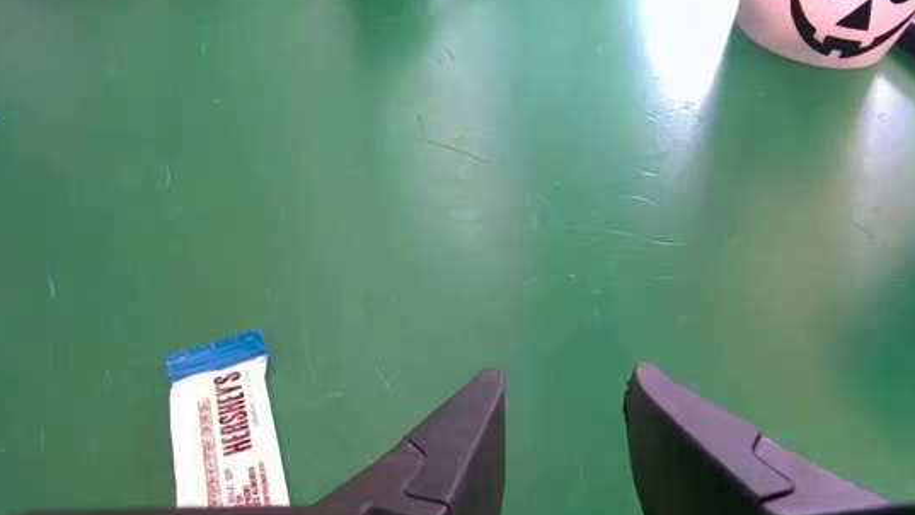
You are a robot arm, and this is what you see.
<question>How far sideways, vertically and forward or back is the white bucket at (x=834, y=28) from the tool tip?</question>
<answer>right: 0.194 meters, up: 0.094 meters, forward: 0.302 meters</answer>
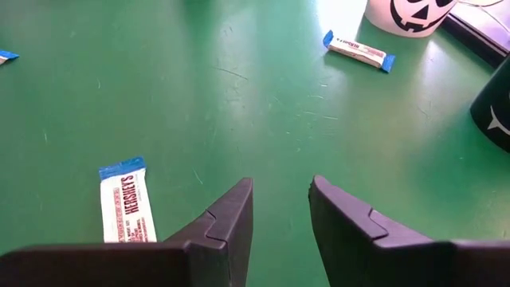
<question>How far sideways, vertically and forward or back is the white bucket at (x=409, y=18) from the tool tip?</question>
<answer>right: 0.199 meters, up: 0.094 meters, forward: 0.302 meters</answer>
